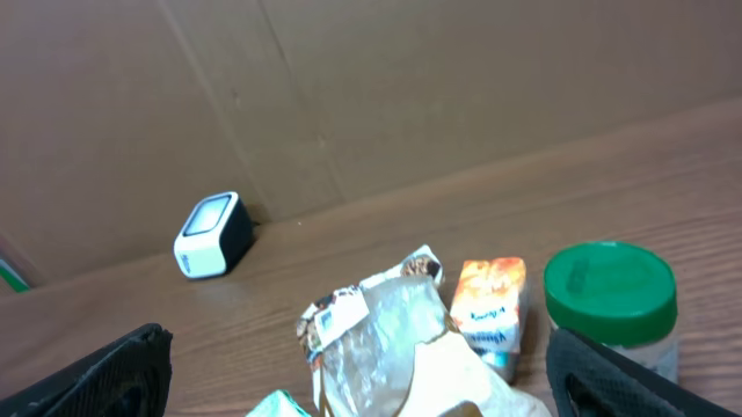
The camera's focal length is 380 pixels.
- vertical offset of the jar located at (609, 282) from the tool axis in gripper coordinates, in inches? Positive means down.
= 2.0
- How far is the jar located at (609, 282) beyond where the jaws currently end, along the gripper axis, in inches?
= 3.9
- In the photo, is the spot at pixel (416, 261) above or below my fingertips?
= above
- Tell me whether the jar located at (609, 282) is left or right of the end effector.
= right
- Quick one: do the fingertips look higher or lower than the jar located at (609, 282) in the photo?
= lower
